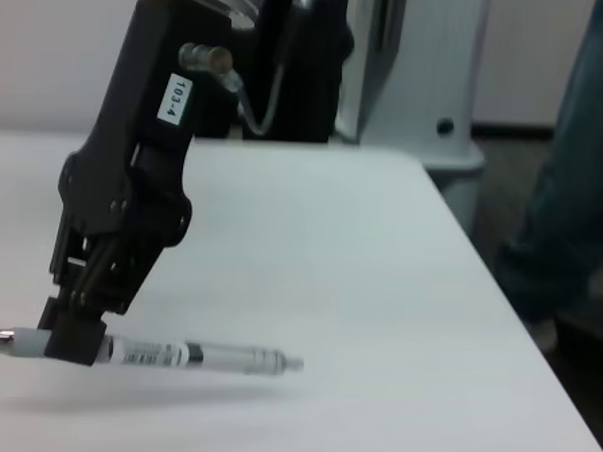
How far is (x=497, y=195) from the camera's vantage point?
2.62m

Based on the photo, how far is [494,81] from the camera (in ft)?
9.93

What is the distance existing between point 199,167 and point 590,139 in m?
0.91

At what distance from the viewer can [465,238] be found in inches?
23.68

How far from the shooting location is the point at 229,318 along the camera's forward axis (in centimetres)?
47.7

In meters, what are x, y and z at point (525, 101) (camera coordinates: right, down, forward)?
(0.818, -0.459, 3.081)

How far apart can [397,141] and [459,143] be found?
0.16 metres

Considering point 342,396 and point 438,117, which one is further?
point 438,117

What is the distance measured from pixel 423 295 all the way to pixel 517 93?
2.69 meters

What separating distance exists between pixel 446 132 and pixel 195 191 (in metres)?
1.55

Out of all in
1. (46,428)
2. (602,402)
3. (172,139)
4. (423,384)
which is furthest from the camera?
(602,402)

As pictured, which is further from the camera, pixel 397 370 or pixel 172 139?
pixel 397 370

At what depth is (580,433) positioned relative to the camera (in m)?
0.42

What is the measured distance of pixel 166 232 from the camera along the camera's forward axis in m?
0.32

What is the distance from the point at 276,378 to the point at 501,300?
6.76 inches

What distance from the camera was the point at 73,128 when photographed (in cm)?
72.3

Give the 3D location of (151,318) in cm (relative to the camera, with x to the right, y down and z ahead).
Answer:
(-8.6, 5.3, 46.9)

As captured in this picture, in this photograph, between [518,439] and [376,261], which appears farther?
[376,261]

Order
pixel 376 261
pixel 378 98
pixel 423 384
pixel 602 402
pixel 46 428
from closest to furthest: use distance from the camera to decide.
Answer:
pixel 46 428, pixel 423 384, pixel 376 261, pixel 602 402, pixel 378 98

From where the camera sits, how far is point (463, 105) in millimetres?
2063

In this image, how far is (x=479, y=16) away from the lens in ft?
6.43

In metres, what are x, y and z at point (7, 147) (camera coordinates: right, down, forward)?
(-0.244, -0.065, 0.668)

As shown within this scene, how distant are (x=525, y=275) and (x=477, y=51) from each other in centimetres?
68.7
